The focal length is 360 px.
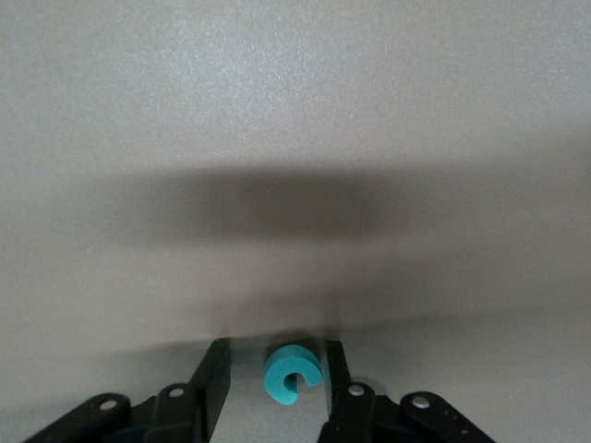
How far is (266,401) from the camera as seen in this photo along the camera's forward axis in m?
0.165

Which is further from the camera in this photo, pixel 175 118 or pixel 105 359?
pixel 105 359

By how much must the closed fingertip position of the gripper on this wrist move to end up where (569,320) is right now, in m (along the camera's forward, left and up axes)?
(0.001, -0.137, 0.018)

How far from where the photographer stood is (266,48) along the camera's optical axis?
0.128m

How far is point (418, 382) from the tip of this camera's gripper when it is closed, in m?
0.069

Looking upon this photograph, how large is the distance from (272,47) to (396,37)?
0.045 metres

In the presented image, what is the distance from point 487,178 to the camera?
14.6cm

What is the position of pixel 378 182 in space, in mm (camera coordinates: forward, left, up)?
(143, -32, 17)

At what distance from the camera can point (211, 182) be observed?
13.8 centimetres

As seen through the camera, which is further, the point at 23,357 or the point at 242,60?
the point at 23,357

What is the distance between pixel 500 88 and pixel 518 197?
0.045 meters

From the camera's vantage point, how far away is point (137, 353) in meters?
0.154

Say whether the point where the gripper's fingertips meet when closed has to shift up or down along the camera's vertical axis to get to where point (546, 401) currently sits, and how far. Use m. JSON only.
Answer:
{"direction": "down", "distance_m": 0.026}

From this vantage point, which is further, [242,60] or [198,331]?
[198,331]

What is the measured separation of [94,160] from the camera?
0.133 meters

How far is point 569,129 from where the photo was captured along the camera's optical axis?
0.143 metres

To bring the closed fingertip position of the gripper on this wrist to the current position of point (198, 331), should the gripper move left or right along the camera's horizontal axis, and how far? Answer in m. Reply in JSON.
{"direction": "left", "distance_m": 0.033}

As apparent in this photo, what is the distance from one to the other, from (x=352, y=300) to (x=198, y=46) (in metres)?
0.116

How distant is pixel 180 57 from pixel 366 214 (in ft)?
0.299

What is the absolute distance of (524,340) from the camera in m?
0.167

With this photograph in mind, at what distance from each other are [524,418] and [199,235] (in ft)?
0.599

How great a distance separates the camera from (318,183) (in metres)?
0.141

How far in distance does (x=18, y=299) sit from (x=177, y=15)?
0.128 m

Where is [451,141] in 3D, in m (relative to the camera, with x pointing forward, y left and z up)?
(0.141, -0.060, 0.033)

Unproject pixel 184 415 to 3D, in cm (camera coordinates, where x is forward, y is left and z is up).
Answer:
(10.0, 3.2, -5.3)
